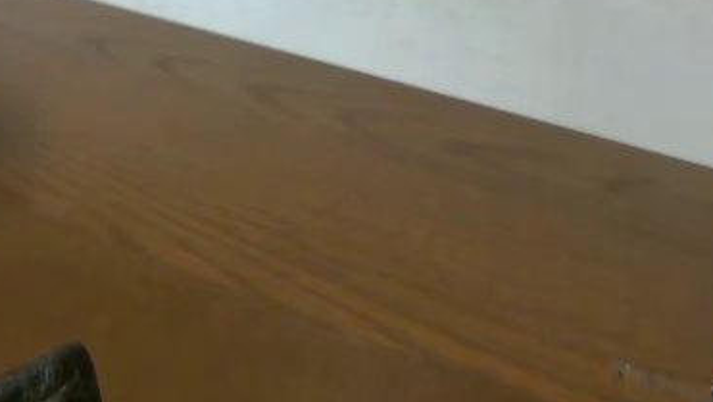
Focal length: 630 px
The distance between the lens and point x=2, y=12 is 0.697 meters.
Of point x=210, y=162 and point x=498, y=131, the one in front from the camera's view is point x=210, y=162.
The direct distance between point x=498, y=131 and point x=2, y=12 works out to 0.552 meters.
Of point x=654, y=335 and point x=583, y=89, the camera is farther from point x=583, y=89.
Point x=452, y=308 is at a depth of 0.366 meters.
